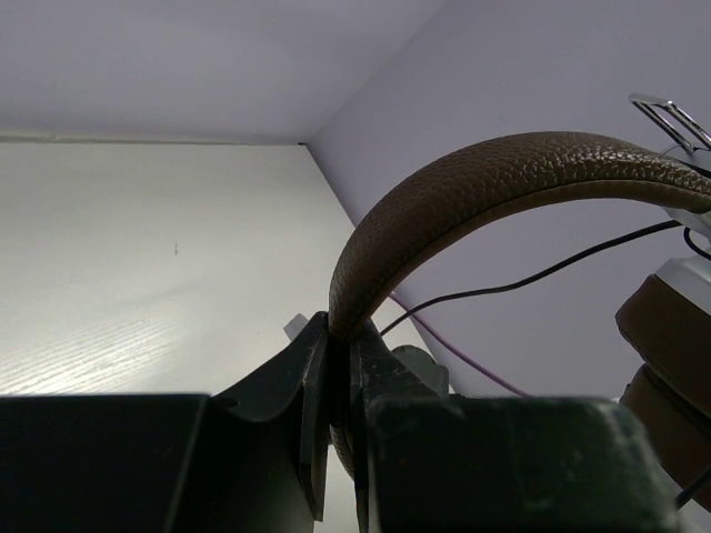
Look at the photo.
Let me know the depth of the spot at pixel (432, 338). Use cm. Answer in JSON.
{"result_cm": 97.1}
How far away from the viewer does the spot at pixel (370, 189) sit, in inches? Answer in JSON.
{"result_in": 38.5}
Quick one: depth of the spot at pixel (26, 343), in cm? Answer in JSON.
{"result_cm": 44.7}
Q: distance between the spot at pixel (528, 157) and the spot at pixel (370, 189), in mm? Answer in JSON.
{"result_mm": 893}
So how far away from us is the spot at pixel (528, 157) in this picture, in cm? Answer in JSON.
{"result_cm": 9.9}
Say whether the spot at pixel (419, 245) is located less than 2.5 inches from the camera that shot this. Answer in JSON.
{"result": false}
